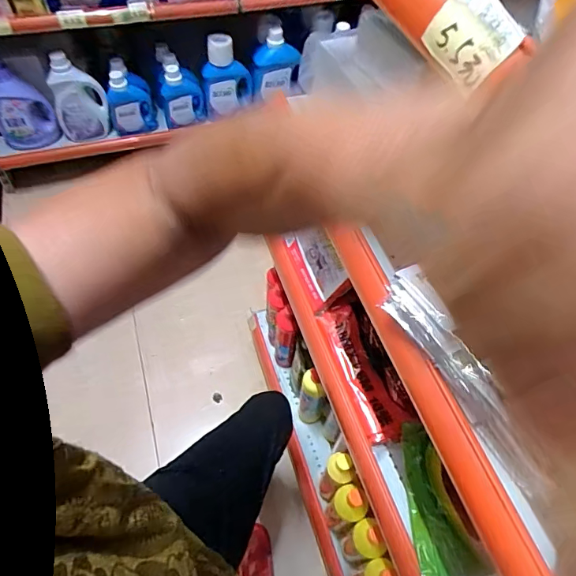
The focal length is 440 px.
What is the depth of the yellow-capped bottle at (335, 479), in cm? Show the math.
Opposite edges: (319, 492), (353, 464)
Physical span: about 8.7 cm
Span in pixels = sqrt((353 - 319)^2 + (492 - 464)^2) = 44 px
Depth = focal length * physical span / span in pixels = 440 * 8.7 / 44 = 87.0 cm
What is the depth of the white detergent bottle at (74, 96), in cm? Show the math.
Opposite edges: (62, 51), (89, 141)
Physical span: about 30.5 cm
Span in pixels = sqrt((89 - 62)^2 + (141 - 51)^2) = 94 px
Depth = focal length * physical span / span in pixels = 440 * 30.5 / 94 = 142.8 cm
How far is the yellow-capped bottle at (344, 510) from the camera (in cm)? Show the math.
Opposite edges: (325, 516), (365, 496)
Physical span: about 8.7 cm
Span in pixels = sqrt((365 - 325)^2 + (516 - 496)^2) = 45 px
Depth = focal length * physical span / span in pixels = 440 * 8.7 / 45 = 85.1 cm
